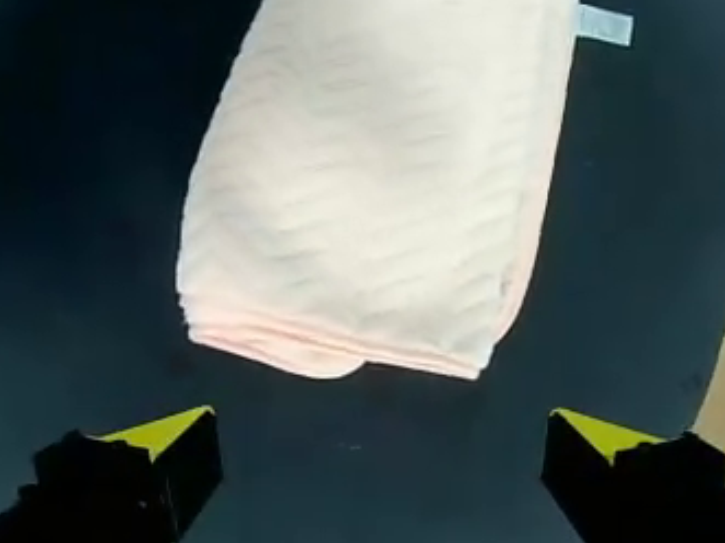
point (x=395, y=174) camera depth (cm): 25
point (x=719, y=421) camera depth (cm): 116
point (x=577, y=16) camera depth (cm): 29
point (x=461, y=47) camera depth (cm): 25
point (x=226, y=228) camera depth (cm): 23
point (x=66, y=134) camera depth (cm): 25
